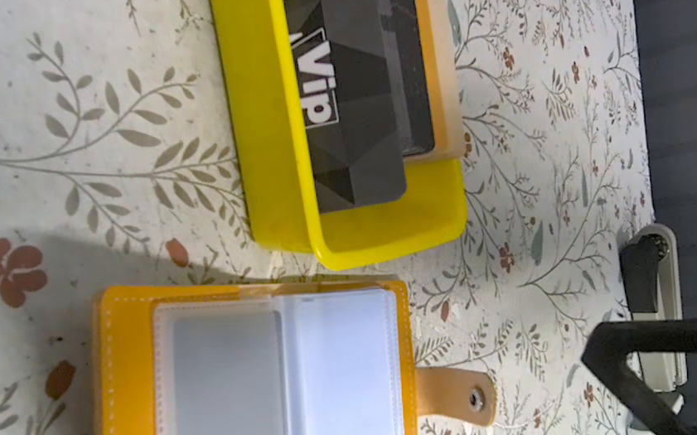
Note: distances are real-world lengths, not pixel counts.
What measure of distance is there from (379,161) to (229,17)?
0.218ft

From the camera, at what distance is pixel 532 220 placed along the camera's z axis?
0.39 metres

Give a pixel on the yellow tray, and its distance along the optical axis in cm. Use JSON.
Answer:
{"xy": [230, 36], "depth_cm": 19.5}

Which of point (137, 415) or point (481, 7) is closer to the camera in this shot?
point (137, 415)

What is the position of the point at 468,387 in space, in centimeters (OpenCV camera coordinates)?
(5.3, 7.0, 23.7)

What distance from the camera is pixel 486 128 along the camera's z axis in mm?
351

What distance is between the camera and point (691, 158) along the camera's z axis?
2.123ft

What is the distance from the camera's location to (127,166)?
0.17 m

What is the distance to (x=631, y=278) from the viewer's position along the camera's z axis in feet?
1.71

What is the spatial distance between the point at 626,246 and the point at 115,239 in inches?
19.51

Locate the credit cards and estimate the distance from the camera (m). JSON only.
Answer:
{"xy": [342, 63], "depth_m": 0.199}

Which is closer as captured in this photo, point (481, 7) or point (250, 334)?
point (250, 334)

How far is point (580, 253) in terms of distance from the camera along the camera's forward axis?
446 millimetres

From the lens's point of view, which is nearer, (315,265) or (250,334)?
(250,334)

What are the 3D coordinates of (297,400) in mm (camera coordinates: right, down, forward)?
(-19, 64, 201)

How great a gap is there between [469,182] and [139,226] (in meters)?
0.21

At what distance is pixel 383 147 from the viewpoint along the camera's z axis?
7.80 inches

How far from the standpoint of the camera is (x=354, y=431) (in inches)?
8.63

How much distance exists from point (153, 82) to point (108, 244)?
0.169 feet
